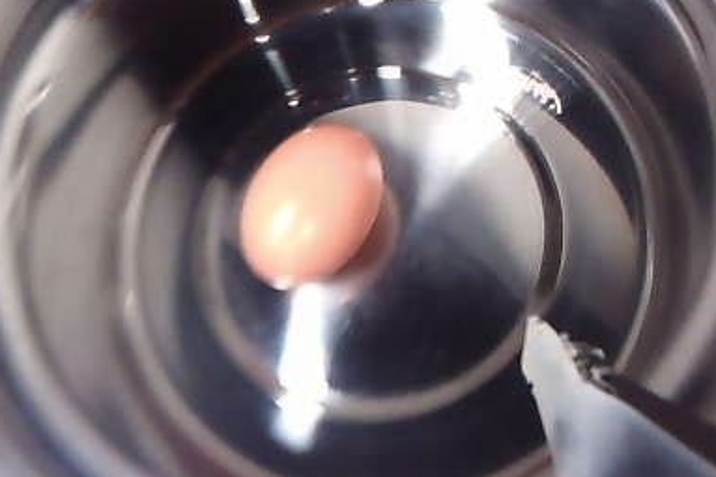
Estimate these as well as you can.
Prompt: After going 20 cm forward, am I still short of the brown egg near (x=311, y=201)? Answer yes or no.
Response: No.

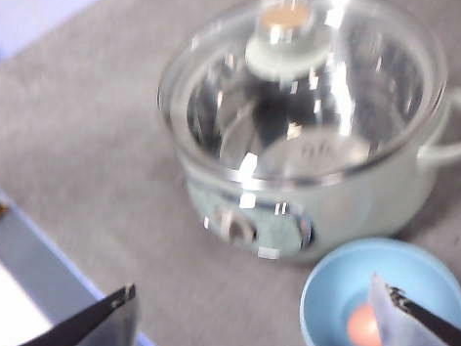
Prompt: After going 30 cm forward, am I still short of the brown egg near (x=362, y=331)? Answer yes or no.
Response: No.

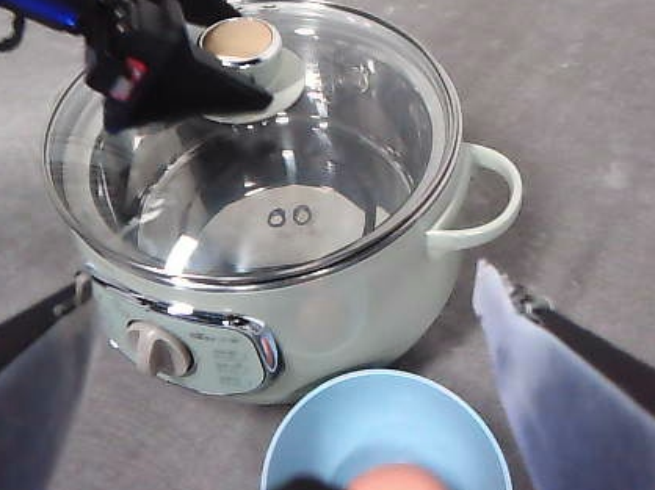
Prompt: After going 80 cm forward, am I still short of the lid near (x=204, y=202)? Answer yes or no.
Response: No.

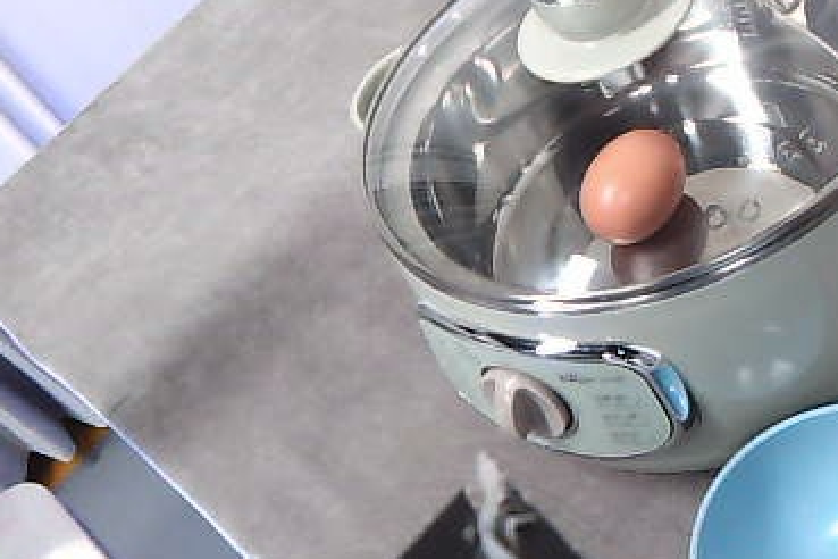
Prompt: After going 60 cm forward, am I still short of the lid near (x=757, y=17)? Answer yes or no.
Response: No.

